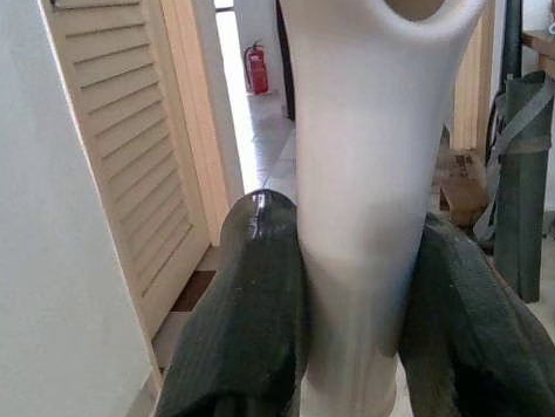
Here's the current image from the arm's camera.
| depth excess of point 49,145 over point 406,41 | 78.6 cm |
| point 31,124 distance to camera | 80.1 cm |
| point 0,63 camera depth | 74.5 cm |
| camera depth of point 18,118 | 77.7 cm |
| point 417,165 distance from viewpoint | 6.5 cm |
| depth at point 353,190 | 6.7 cm |
